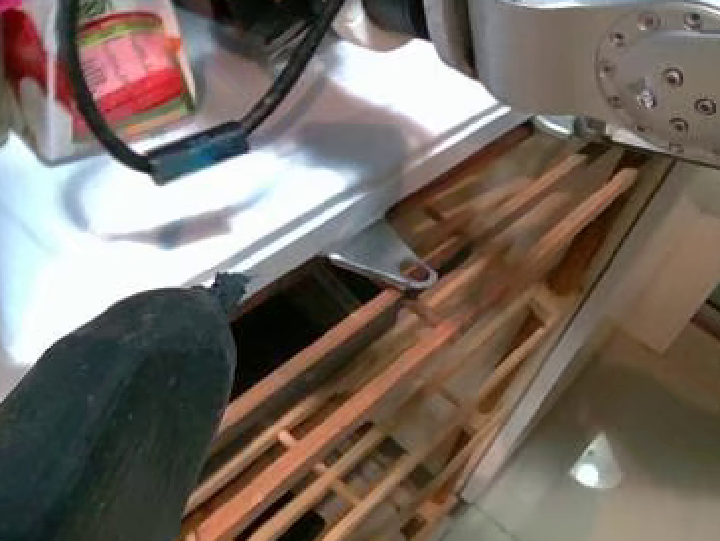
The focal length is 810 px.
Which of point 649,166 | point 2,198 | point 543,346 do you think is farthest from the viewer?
point 543,346

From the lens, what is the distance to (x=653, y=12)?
7.55 inches

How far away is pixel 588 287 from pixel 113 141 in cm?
48.8

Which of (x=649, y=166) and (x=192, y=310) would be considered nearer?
(x=192, y=310)

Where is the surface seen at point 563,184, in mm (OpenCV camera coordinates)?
(115, -49, 448)

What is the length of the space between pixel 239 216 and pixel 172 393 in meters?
0.225

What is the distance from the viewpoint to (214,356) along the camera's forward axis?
0.092m

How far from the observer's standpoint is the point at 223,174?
31.7 cm

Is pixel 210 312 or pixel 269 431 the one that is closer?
pixel 210 312

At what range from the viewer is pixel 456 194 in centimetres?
42.9

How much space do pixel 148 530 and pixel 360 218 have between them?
0.902ft

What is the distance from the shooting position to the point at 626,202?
590mm

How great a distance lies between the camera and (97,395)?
70 millimetres

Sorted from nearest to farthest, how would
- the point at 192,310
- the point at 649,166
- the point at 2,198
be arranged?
the point at 192,310
the point at 2,198
the point at 649,166

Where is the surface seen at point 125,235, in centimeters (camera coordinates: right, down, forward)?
(-8.1, -1.2, 28.2)

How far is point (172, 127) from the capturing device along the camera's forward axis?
1.058 feet

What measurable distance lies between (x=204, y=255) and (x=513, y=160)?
0.229 meters

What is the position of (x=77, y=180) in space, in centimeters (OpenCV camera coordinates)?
(-10.2, -3.3, 29.4)

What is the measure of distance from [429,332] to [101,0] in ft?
0.617

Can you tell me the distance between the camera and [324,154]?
13.50 inches

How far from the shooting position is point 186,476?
8.9cm

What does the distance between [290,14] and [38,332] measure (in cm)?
14.5

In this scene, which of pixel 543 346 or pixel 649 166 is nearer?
pixel 649 166
